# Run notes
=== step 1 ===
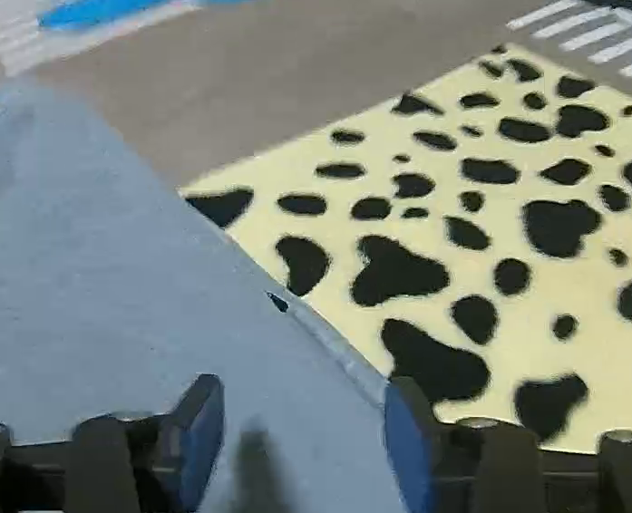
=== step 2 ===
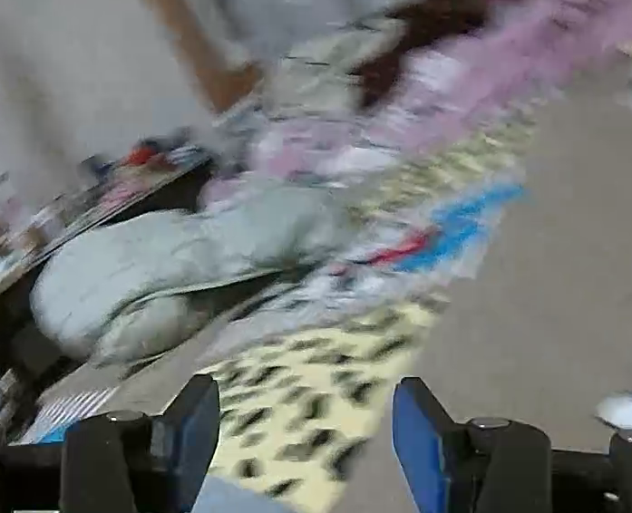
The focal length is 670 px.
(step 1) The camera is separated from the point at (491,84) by 37.1cm.
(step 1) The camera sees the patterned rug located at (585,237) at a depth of 27.1cm.
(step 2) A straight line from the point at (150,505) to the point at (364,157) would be 120.3cm long.
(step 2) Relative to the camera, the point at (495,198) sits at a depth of 67.0cm.
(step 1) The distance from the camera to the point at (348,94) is 36.0cm.
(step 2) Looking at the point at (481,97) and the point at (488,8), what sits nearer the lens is the point at (481,97).
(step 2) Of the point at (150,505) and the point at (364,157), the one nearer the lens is the point at (150,505).
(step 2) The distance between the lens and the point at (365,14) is 159.2cm.
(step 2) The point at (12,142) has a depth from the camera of 221.2cm.
